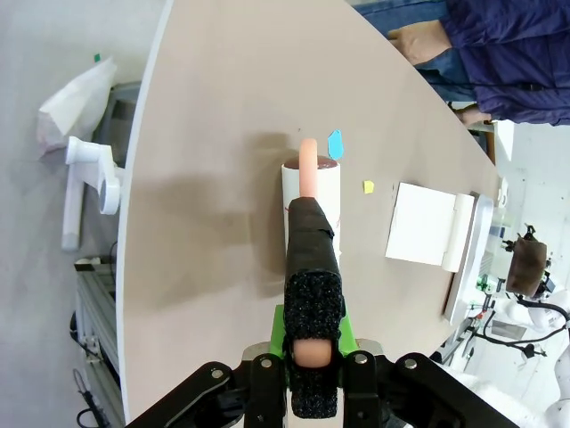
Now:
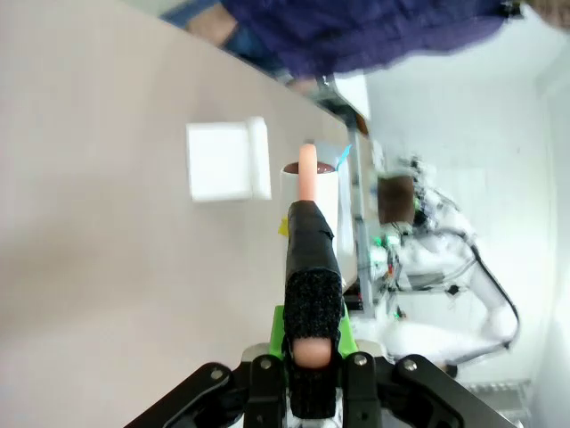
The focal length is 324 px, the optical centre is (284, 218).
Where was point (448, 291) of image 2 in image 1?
[523, 349]
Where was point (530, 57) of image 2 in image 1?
out of view
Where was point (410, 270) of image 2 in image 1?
[498, 317]
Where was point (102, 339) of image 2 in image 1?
hidden
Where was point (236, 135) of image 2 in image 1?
[445, 202]
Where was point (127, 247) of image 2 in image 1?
hidden
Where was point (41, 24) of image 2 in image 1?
[288, 28]
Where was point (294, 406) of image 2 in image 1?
on the gripper
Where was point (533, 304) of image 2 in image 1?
out of view
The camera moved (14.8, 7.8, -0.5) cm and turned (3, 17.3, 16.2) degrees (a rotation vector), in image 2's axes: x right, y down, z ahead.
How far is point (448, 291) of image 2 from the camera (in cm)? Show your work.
Same point in image 1: (523, 349)
Lens distortion: too large to triangulate
Estimated depth ≈ 238.8 cm
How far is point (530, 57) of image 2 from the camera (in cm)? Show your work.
Same point in image 1: out of view, so can't triangulate
Estimated depth ≈ 220.6 cm
